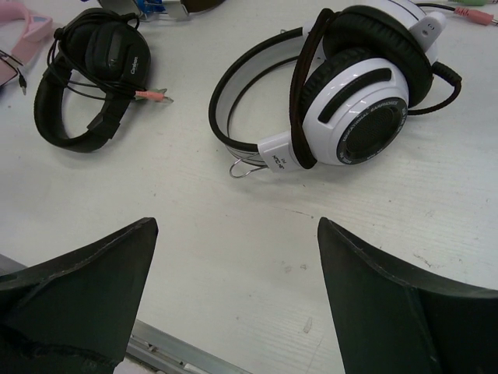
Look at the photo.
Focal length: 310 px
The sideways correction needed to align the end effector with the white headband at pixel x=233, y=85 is 14 mm left.
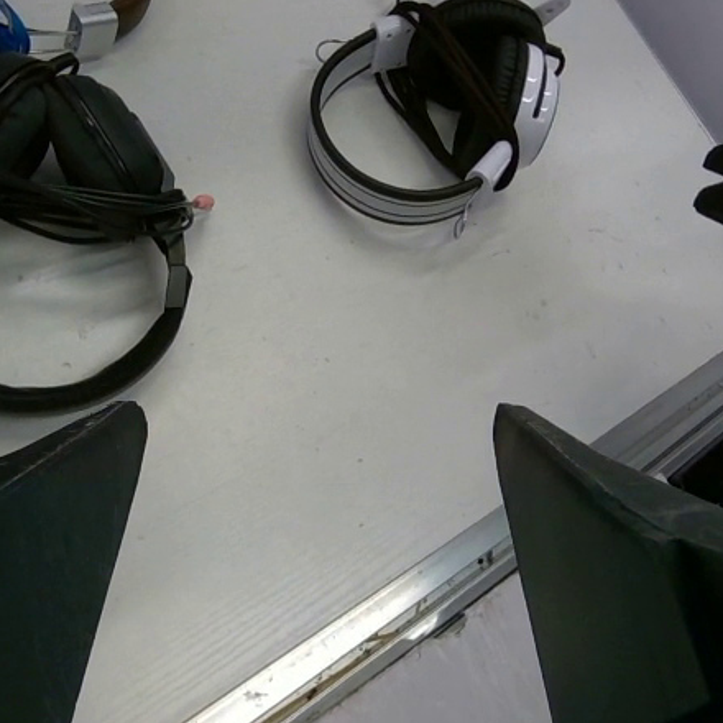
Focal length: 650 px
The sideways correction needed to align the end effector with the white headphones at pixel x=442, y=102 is 84 mm right.
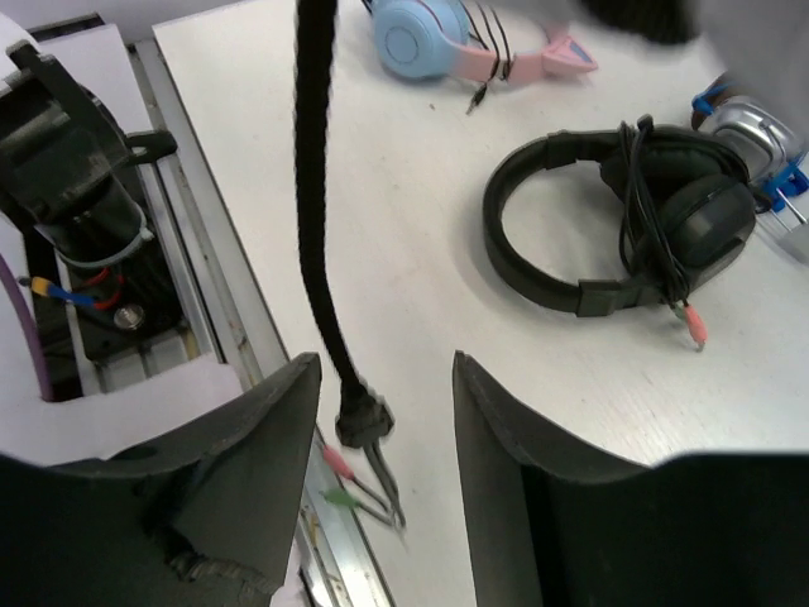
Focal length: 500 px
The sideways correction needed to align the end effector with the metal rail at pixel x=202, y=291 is 152 mm left.
